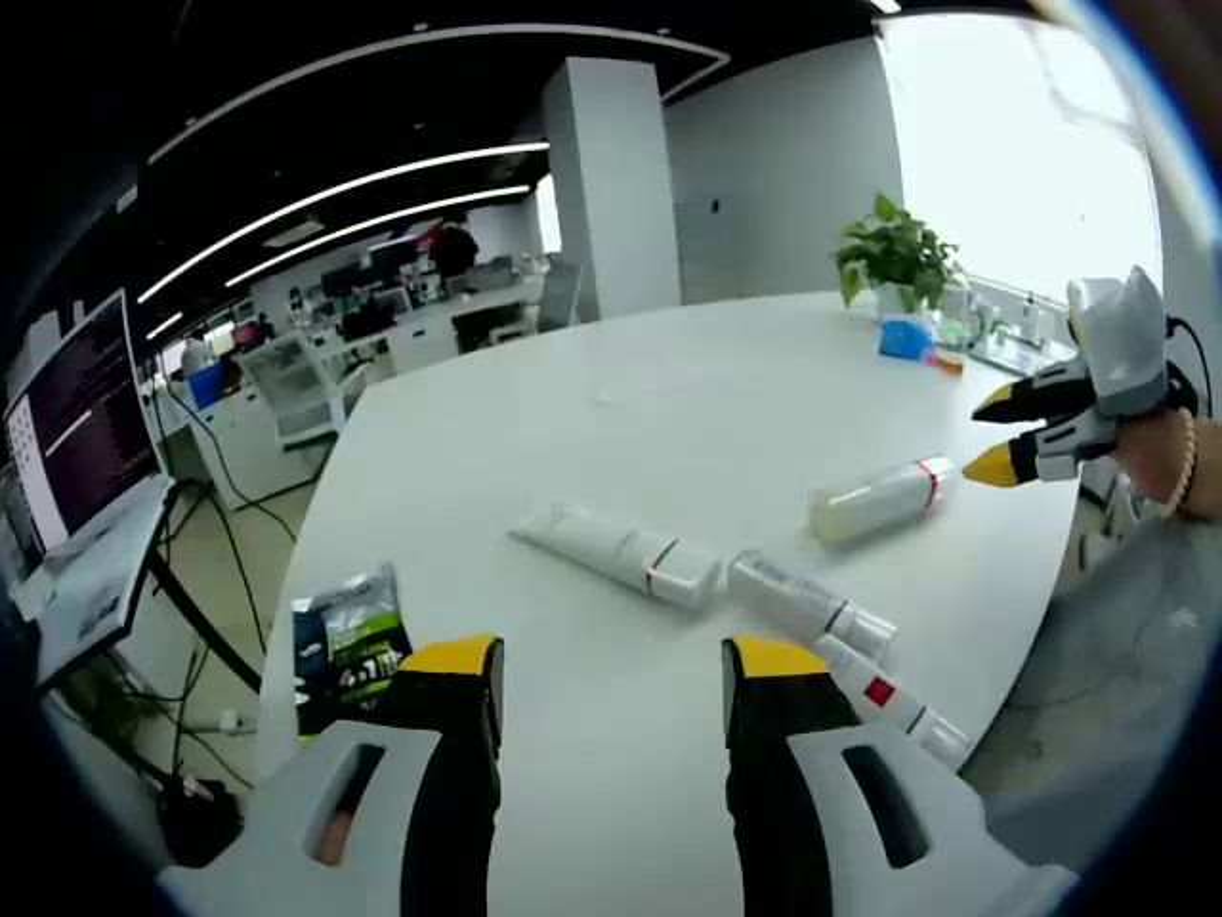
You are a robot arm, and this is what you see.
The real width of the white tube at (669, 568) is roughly 4 cm.
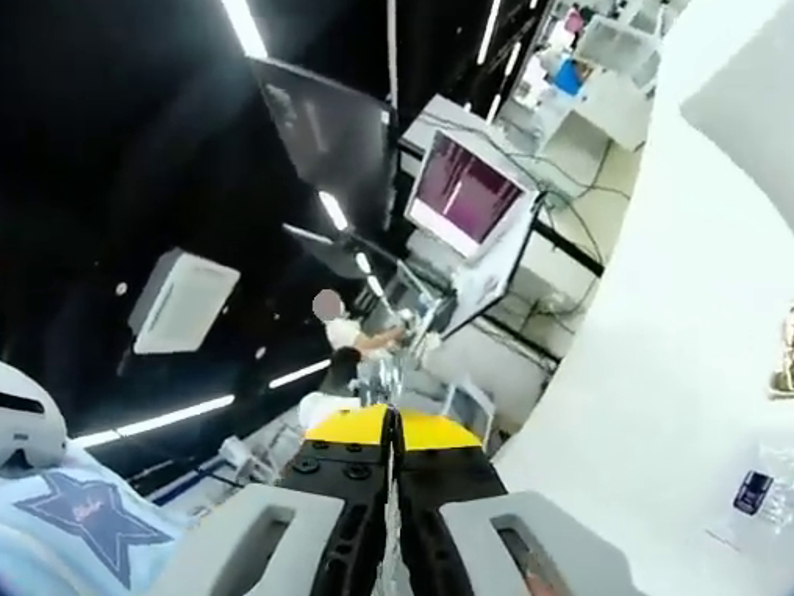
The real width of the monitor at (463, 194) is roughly 22 cm.
